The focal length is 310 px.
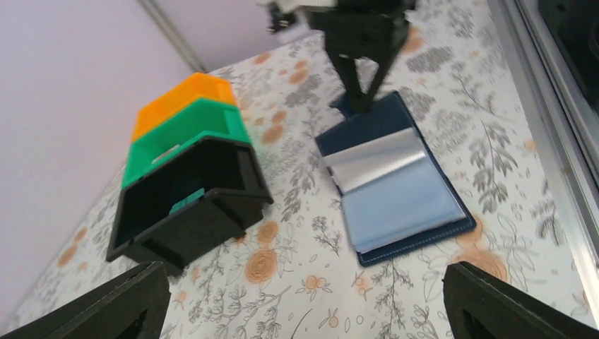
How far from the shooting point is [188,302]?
33.8 cm

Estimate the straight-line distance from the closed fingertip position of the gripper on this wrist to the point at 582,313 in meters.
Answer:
0.211

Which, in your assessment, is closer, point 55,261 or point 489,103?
point 489,103

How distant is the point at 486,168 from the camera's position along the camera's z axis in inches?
11.21

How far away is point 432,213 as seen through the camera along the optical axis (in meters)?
0.265

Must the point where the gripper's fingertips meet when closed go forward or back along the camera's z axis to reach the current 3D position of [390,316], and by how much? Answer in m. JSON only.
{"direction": "forward", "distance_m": 0.145}

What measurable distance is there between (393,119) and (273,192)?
0.568 feet

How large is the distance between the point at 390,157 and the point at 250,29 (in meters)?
0.582

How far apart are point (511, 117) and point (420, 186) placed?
0.407ft

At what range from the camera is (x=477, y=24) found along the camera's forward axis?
0.426 m

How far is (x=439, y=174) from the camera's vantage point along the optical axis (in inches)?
11.29

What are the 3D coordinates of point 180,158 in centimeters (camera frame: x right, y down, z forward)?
(-15.8, -1.3, 40.1)

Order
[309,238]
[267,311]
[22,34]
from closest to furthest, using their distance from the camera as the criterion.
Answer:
[267,311] → [309,238] → [22,34]

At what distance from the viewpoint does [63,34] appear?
577 mm

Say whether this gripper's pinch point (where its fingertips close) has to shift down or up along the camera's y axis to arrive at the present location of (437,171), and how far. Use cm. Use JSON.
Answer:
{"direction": "up", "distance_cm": 3.2}

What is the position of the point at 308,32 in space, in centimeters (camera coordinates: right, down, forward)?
(1.7, -29.9, 67.1)

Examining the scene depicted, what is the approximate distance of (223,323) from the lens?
0.302 metres

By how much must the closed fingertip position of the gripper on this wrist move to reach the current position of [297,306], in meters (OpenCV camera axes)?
(-0.005, 0.092, 0.185)

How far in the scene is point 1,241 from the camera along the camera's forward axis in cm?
47.3

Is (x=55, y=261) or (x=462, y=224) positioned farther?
(x=55, y=261)

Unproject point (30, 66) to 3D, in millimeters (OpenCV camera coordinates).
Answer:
(-471, -179, 528)

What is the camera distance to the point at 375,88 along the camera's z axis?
0.288m

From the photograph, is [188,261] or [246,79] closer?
[188,261]

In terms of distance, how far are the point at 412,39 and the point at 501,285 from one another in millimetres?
476

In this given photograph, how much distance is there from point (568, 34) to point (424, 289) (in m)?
0.315

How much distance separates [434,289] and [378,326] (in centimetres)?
5.3

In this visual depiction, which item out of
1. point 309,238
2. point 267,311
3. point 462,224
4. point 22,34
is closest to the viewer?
point 462,224
